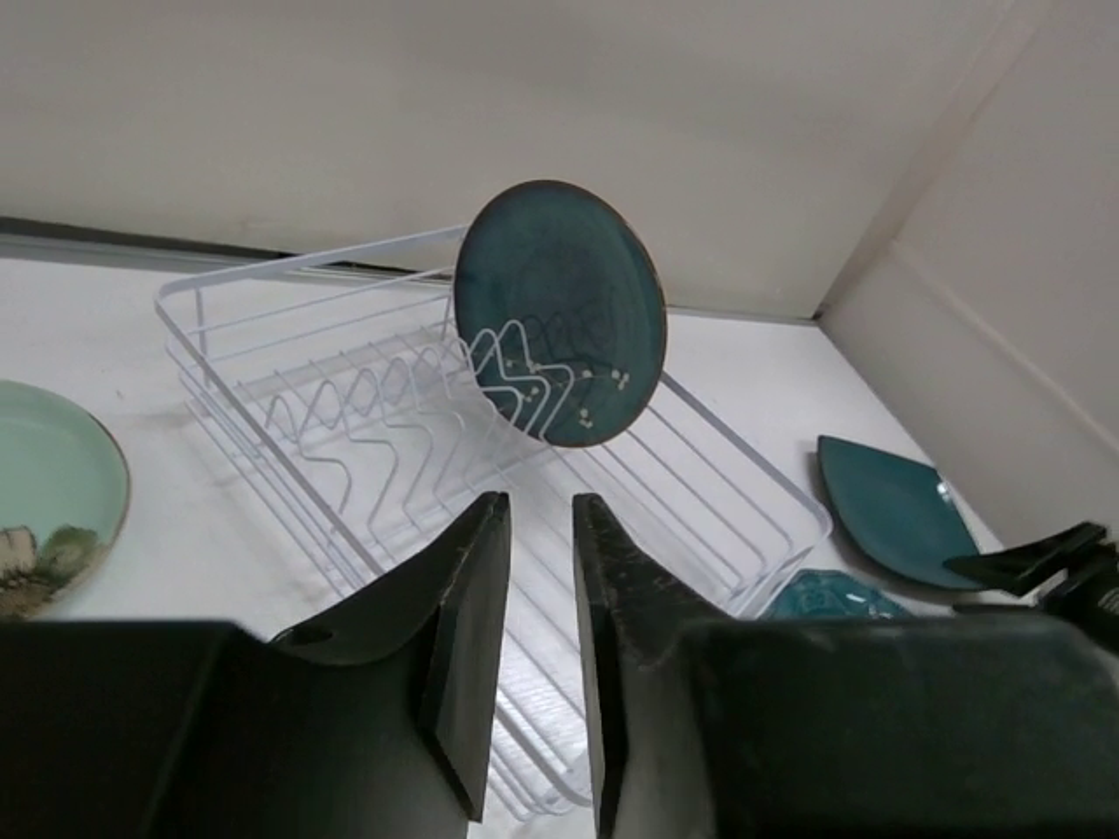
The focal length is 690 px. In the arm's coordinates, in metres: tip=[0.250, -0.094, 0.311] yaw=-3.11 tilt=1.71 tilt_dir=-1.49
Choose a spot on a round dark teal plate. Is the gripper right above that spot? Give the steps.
Round dark teal plate: at (562, 322)
Where the gripper would land: below the image
Gap right in the image ≈ 0.070 m
Gap up in the image ≈ 0.352 m
Image right, in the arm's axes = (cos(yaw), sin(yaw)) = (cos(-3.11), sin(-3.11)) = (-1.000, -0.032)
Image up, in the arm's axes = (-sin(yaw), cos(yaw)) = (0.032, -1.000)
Move = gap right × image right + gap up × image up = 0.070 × (-1.000, -0.032) + 0.352 × (0.032, -1.000) = (-0.059, -0.354) m
Target = tip + move = (0.250, -0.094) + (-0.059, -0.354) = (0.191, -0.448) m
Distance to move = √((-0.059)² + (-0.354)²) = 0.359 m
Lined up (within 0.02 m)? 0.359 ≥ 0.02, so no
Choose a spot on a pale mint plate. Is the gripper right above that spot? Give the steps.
Pale mint plate: at (63, 471)
Where the gripper would land: below the image
Gap right in the image ≈ -0.218 m
Gap up in the image ≈ 0.192 m
Image right, in the arm's axes = (cos(yaw), sin(yaw)) = (cos(-3.11), sin(-3.11)) = (-1.000, -0.032)
Image up, in the arm's axes = (-sin(yaw), cos(yaw)) = (0.032, -1.000)
Move = gap right × image right + gap up × image up = -0.218 × (-1.000, -0.032) + 0.192 × (0.032, -1.000) = (0.224, -0.185) m
Target = tip + move = (0.250, -0.094) + (0.224, -0.185) = (0.474, -0.279) m
Distance to move = √(0.224² + (-0.185)²) = 0.291 m
Lined up (within 0.02 m)? 0.291 ≥ 0.02, so no
